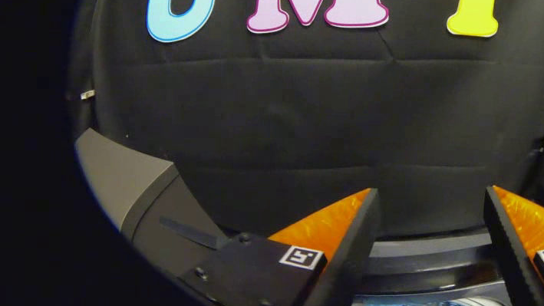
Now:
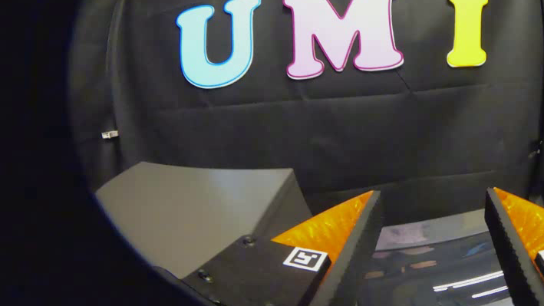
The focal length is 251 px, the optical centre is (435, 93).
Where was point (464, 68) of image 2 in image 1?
[467, 38]
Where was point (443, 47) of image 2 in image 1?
[443, 8]
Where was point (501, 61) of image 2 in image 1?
[515, 37]
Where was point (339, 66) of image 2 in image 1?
[307, 19]
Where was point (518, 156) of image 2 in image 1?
[517, 153]
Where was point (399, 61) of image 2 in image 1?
[382, 19]
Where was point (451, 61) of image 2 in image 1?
[452, 27]
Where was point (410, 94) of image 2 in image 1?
[392, 63]
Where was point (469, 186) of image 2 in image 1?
[458, 182]
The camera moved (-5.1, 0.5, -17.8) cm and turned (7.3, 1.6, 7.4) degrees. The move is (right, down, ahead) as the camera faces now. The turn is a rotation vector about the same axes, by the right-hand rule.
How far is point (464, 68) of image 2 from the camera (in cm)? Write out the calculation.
Same point in image 1: (467, 38)
Lens distortion: too large to triangulate
Estimated depth ≈ 84.8 cm
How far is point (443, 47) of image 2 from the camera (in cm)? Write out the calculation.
Same point in image 1: (443, 8)
Lens distortion: too large to triangulate
Estimated depth ≈ 81.5 cm
